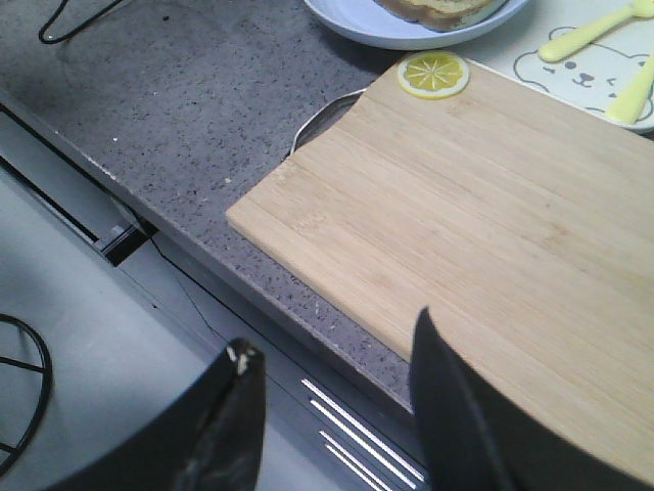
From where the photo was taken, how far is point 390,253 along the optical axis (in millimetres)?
326

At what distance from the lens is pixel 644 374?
0.27 metres

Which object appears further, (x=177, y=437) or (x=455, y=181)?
(x=455, y=181)

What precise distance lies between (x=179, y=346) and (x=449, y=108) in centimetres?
99.0

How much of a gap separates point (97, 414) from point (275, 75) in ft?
3.25

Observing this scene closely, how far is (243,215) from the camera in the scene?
13.87 inches

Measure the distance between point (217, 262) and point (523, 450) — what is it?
0.997 feet

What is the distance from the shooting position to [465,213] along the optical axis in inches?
13.35

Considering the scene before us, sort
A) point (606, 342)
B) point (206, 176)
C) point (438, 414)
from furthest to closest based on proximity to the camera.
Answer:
1. point (206, 176)
2. point (606, 342)
3. point (438, 414)

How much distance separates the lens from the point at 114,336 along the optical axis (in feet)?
4.04

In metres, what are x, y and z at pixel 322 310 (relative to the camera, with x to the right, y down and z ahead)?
(-0.001, 0.050, 0.324)

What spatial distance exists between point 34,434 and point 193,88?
1022 mm

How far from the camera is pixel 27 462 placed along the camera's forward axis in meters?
1.09

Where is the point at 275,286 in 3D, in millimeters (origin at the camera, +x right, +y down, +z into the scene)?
(-32, 36, 336)

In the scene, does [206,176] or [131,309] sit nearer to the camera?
[206,176]

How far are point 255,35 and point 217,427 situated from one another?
18.58 inches

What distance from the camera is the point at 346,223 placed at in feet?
1.12

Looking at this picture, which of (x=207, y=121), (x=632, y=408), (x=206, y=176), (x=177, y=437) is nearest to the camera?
(x=177, y=437)

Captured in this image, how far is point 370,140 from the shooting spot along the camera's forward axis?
0.38 m

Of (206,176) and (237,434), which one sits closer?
(237,434)

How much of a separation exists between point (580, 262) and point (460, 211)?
79 millimetres

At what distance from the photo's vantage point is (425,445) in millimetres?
104

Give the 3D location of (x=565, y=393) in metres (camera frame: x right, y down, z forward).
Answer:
(0.128, 0.085, 0.269)
